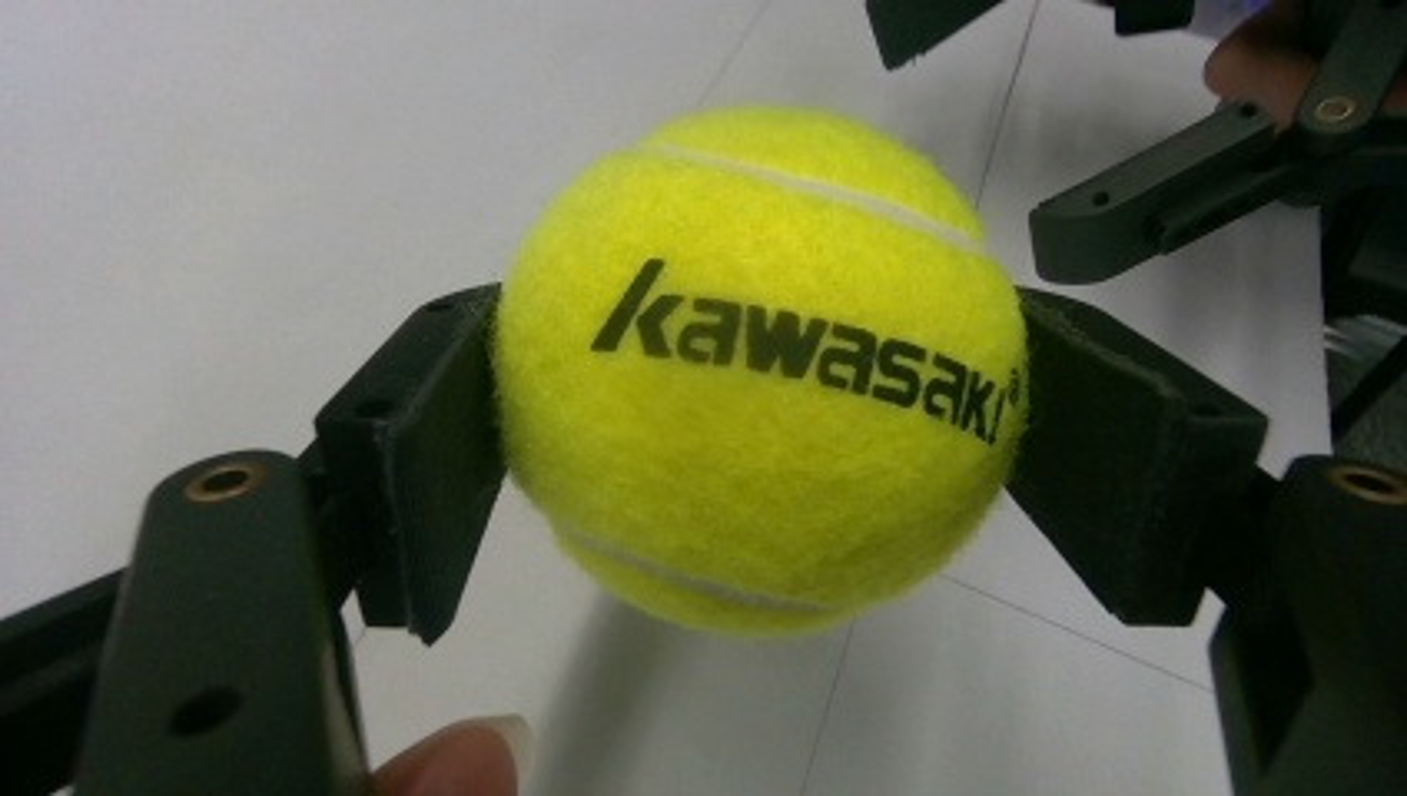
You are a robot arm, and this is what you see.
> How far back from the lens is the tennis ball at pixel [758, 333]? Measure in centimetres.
6.1 cm
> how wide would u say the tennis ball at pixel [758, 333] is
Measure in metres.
0.052 m
